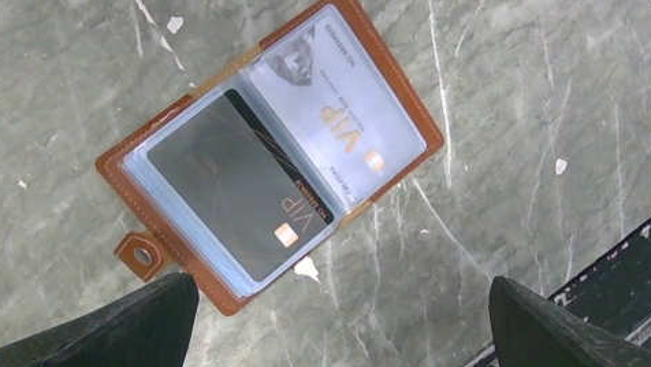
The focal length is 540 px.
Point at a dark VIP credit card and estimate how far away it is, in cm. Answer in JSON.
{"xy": [222, 162], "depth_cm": 26.6}
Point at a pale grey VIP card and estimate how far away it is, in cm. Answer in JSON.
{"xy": [319, 81], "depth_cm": 27.9}
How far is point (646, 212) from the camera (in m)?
0.375
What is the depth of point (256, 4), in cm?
27.4
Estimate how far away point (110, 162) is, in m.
0.259
